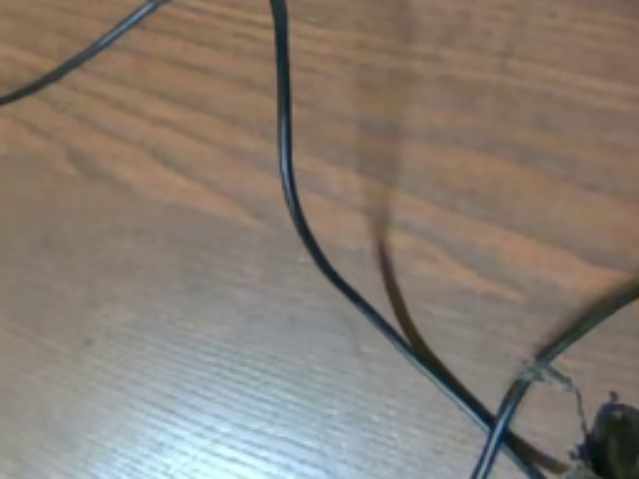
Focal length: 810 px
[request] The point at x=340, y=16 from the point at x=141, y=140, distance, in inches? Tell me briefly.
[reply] roughly 4.1 inches
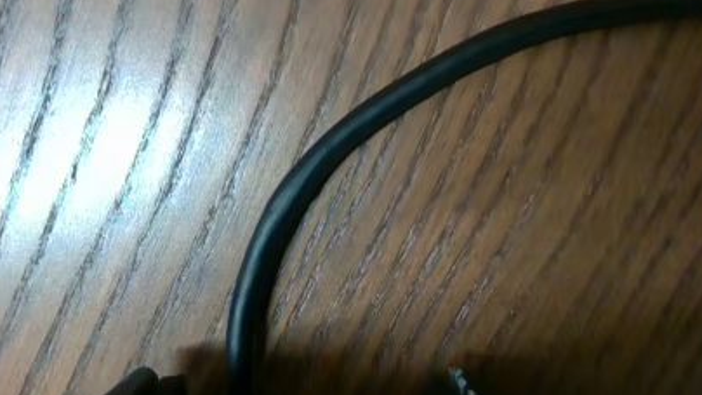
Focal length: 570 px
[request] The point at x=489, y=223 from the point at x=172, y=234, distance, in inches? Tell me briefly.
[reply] roughly 2.1 inches
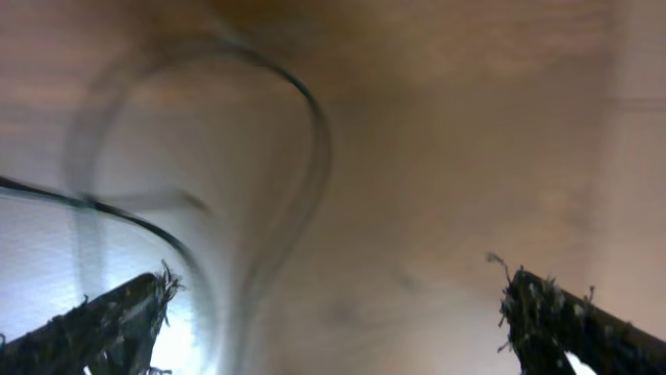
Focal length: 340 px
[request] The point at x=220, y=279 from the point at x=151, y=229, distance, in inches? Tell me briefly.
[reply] roughly 2.4 inches
